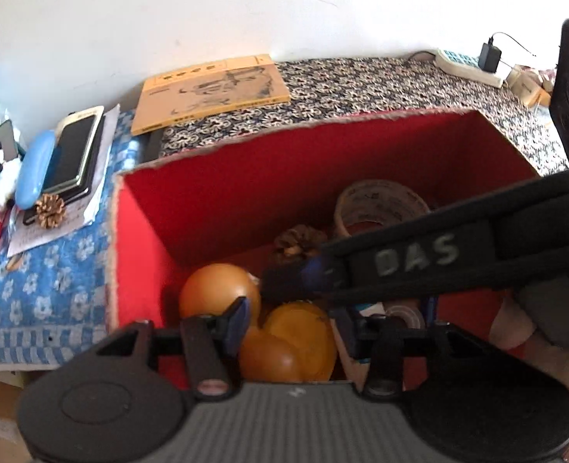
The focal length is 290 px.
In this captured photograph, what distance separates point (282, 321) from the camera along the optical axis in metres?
0.205

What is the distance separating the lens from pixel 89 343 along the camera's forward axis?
0.744 feet

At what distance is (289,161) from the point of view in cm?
19.4

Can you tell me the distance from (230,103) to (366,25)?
346 millimetres

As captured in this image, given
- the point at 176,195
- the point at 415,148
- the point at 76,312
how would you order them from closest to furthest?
the point at 176,195, the point at 415,148, the point at 76,312

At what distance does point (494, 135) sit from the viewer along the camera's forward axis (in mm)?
186

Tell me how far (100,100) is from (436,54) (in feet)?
2.486

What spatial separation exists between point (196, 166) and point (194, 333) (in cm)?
11.5

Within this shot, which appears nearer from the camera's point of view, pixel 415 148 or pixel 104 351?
pixel 104 351

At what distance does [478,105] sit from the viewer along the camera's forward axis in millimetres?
431

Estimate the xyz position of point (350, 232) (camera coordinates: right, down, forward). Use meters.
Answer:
(0.063, 0.001, 0.271)

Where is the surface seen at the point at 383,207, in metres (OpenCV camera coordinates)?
(0.092, -0.022, 0.257)

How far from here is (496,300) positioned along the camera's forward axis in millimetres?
217

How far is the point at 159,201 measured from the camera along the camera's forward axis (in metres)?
0.183

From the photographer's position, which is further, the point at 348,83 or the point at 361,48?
the point at 361,48

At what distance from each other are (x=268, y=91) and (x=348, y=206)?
0.899 feet

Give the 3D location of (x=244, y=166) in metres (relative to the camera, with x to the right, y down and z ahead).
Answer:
(-0.027, -0.043, 0.186)

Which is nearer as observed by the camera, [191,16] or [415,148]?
[415,148]

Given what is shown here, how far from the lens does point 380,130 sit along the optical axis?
194 millimetres

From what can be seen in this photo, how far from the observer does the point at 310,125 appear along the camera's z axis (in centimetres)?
17.5

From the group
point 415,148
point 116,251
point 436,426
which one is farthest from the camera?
point 415,148

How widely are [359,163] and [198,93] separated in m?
0.336

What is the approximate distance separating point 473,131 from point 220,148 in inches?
8.42
